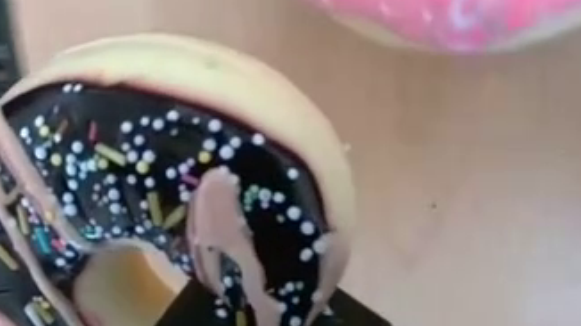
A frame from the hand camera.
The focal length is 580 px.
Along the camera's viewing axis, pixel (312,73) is 14.7 cm out.
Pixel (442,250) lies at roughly 15.2 cm from the camera.
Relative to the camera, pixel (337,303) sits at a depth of 8.5 cm.
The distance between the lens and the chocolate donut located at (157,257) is 9.3 cm.
